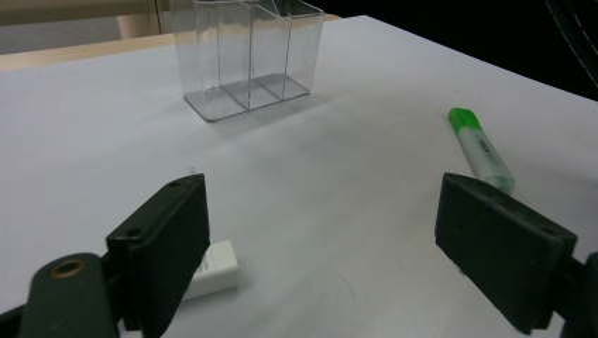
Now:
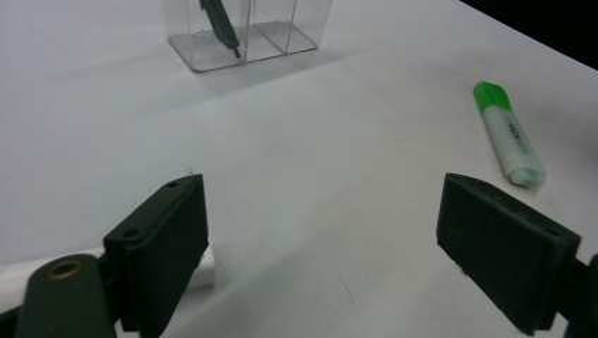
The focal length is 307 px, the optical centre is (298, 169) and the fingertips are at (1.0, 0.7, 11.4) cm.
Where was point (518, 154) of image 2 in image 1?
[490, 165]
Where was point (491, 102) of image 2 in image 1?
[463, 124]
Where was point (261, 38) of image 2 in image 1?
[261, 89]
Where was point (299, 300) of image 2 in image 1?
[308, 297]
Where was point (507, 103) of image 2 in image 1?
[476, 124]
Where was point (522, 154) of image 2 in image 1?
[493, 164]
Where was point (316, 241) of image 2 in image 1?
[320, 248]
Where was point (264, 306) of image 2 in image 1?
[279, 302]
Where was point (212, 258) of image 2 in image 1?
[232, 263]
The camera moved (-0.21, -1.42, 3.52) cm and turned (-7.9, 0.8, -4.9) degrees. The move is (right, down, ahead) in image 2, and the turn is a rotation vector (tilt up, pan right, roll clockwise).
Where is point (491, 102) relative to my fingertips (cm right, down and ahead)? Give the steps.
Match in image 1: (463, 124)
Lens distortion: small
With the camera's turn undone = (463, 124) rotated by (7.9, -0.8, 4.9) degrees = (467, 95)
Shift in x = 467 - 491 = -24 px
Pixels from centre = 467 - 298 = 169 px
Depth = (focal length * move right - pixels from centre * move ahead) / shift = (307 * (-0.21) - 169 * 3.52) / (-24) = (-64.47 - 594.88) / (-24) = -659.35 / (-24) = 27.5 cm
Right of the camera = (x - centre x) * depth / focal length = (491 - 298) * 27.5 / 307 = 17.3 cm
Down from the camera = (y - centre y) * depth / focal length = (102 - 169) * 27.5 / 307 = -6.0 cm
From the fingertips = (right, down, depth) - fingertips = (17.3, -6.0, 27.5) - (1.0, 0.7, 11.4) = (16.3, -6.7, 16.1) cm
If I closed now, would that point be between the fingertips? no
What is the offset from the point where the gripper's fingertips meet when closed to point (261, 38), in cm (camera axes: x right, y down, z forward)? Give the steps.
Match in image 1: (261, 89)
Lens distortion: small
With the camera's turn undone = (261, 89) rotated by (7.9, -0.8, 4.9) degrees = (264, 38)
Shift in x = 264 - 261 = 3 px, too small to triangulate
Depth by eye ~ 24.3 cm
Right of the camera = (x - centre x) * depth / focal length = (261 - 298) * 24.3 / 307 = -2.9 cm
Down from the camera = (y - centre y) * depth / focal length = (38 - 169) * 24.3 / 307 = -10.4 cm
From the fingertips = (right, down, depth) - fingertips = (-2.9, -10.4, 24.3) - (1.0, 0.7, 11.4) = (-3.9, -11.1, 12.9) cm
If I closed now, would that point be between the fingertips? no
